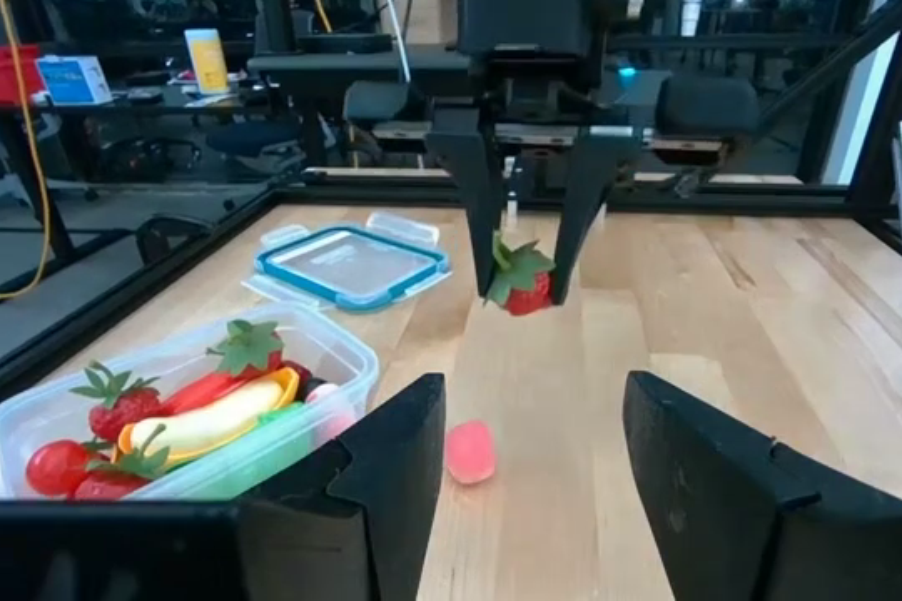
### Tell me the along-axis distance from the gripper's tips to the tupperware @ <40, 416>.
14.2 cm

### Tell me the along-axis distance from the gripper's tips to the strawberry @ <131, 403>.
14.9 cm

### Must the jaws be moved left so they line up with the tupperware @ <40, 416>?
yep

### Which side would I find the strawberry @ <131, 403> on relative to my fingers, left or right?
left

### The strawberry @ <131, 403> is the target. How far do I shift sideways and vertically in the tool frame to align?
19.6 cm to the left, 8.8 cm down

